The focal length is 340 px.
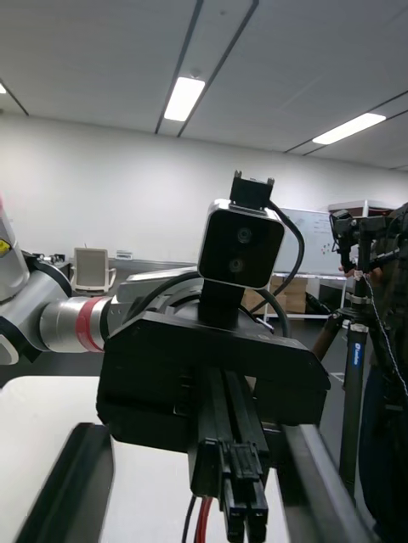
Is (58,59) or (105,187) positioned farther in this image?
(105,187)

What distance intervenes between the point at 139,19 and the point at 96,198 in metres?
2.49

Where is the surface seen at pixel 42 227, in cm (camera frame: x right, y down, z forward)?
(-206.6, -59.1, 439.5)

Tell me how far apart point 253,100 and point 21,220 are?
10.580 ft

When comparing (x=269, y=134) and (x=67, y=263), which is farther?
(x=269, y=134)

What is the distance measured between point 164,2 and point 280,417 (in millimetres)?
2815

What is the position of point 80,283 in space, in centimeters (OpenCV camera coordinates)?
(-146.3, 14.1, 410.6)

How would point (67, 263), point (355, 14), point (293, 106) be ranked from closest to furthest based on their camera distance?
point (355, 14)
point (293, 106)
point (67, 263)

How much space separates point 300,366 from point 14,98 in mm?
4832

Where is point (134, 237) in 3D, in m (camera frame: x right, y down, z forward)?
(-0.905, -0.484, 4.695)

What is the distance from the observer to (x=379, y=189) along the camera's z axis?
5.76 meters

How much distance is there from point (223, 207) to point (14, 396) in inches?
37.04

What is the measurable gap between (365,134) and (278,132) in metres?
1.15

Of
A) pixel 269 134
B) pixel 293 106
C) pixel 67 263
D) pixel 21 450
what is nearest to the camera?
pixel 21 450

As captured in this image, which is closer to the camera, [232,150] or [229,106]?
[229,106]

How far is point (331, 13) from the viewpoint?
7.459ft

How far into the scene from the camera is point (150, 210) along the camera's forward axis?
4.74 metres

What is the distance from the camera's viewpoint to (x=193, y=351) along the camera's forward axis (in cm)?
17.2

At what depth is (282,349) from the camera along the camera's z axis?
173 mm

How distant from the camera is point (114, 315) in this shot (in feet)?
1.25

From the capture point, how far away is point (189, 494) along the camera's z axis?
59.7 centimetres

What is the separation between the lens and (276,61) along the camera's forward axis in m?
2.87

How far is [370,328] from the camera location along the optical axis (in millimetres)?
896
